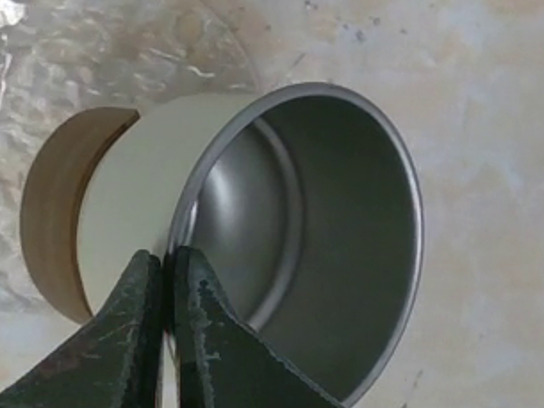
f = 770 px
Seen from the camera, the cream cup at (150,180) lies at a depth of 15 centimetres.
From where the picture was taken, point (496,2) is about 27 centimetres away.
The distance between the lens and point (462,371) is 30 centimetres.
In camera coordinates, point (52,40) has a depth of 24 centimetres.
The distance between the camera and point (339,375) comes out to 18 centimetres.
From where the picture was taken, point (40,346) is about 27 centimetres away.
